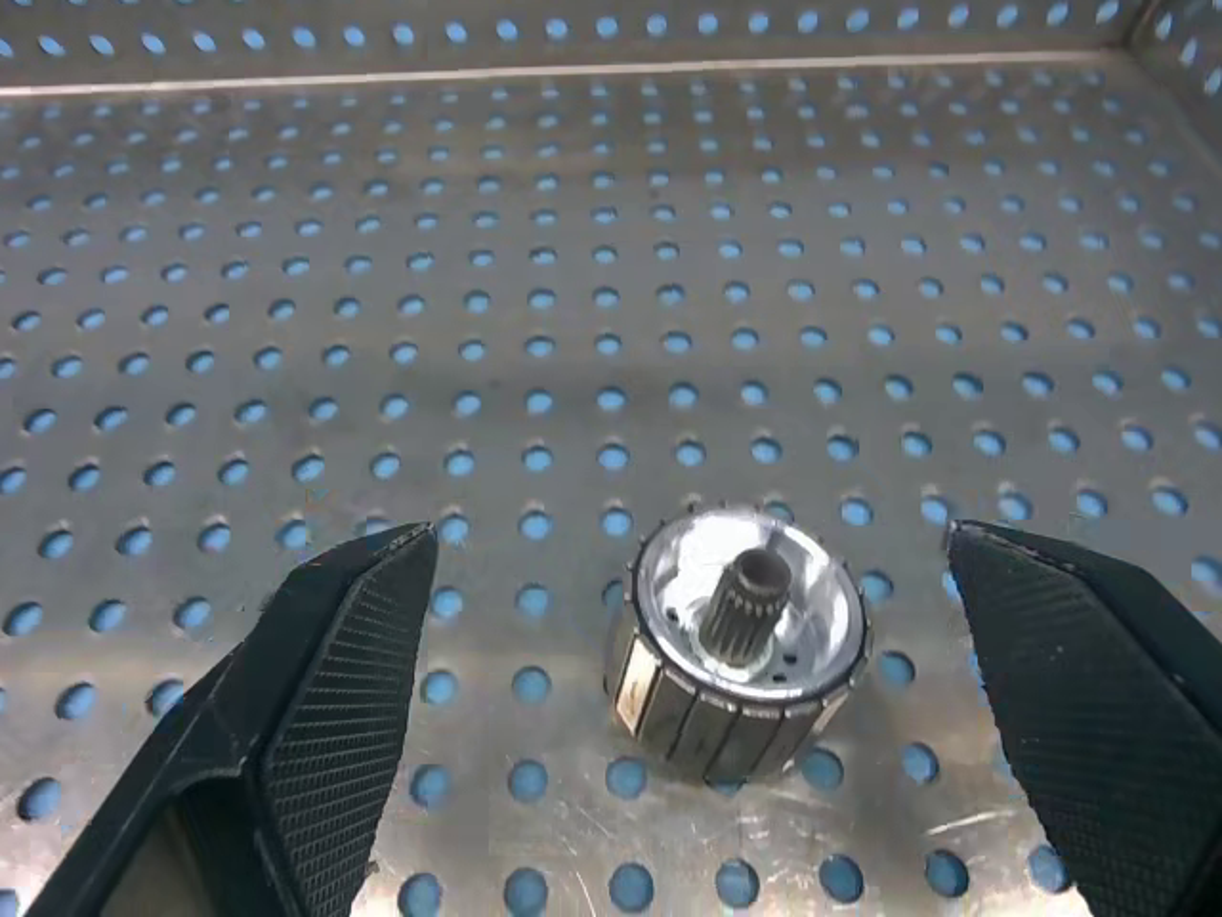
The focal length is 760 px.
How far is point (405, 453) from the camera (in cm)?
18.8
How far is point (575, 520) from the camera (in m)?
0.178
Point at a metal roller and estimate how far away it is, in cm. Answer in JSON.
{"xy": [739, 631], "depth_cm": 12.1}
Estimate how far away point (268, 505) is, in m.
0.180
